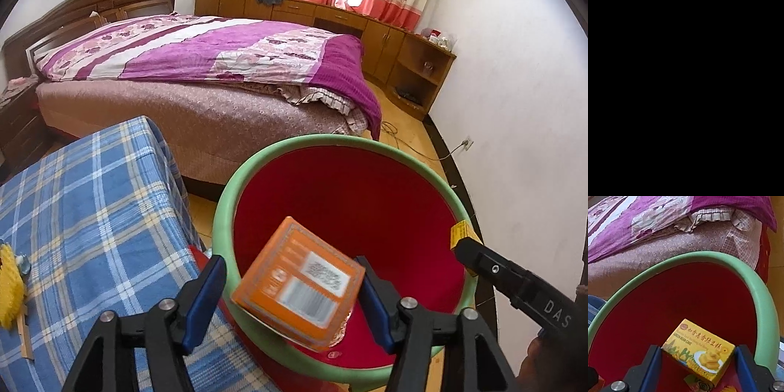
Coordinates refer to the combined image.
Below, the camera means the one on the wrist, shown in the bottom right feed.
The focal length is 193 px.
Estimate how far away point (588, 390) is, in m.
0.15
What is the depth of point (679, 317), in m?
0.32
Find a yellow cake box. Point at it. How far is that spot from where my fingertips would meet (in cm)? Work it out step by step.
Where the fingertips would meet: at (699, 354), depth ≈ 12.9 cm
Yellow cake box: at (700, 353), depth ≈ 11.3 cm
Forward = object depth - fingertip depth = 11.3 - 12.9 = -1.6 cm
Right of the fingertips ≈ 0.1 cm
Down from the fingertips ≈ -0.5 cm
Straight-line distance = sqrt(forward^2 + right^2 + down^2) = sqrt((-1.6)^2 + 0.1^2 + (-0.5)^2) = 1.7 cm
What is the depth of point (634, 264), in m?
0.67
